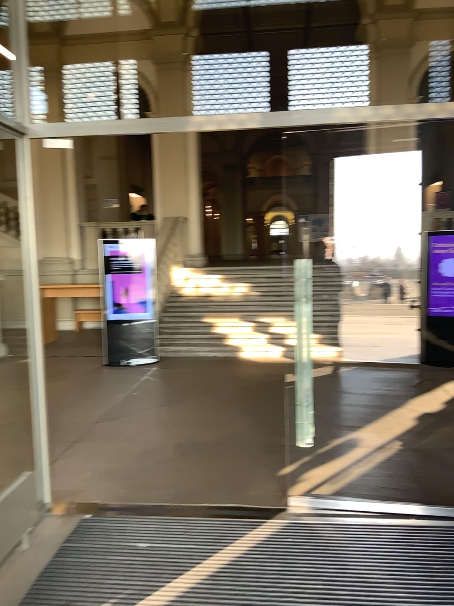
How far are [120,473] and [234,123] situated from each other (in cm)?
250

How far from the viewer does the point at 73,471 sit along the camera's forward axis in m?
3.63

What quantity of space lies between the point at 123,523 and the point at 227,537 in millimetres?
633

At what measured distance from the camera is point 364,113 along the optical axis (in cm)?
274

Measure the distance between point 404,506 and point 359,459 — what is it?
728 millimetres

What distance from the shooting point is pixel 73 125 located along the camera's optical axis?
9.66 feet

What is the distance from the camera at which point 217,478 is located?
3488 mm

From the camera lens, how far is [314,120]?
8.96 feet

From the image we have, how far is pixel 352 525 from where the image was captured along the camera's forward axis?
2.86 metres

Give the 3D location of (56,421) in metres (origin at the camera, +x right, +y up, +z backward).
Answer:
(-1.57, -1.16, -4.66)

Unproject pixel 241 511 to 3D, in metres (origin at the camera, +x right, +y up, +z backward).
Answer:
(0.09, -1.30, -3.05)

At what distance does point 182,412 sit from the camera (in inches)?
196

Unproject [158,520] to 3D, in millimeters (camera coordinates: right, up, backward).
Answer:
(-399, -1322, -2965)

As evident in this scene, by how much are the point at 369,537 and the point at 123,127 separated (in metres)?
2.71

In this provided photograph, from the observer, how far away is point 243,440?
4199 millimetres

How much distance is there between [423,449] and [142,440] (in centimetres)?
225

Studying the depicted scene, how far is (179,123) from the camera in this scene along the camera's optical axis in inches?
118
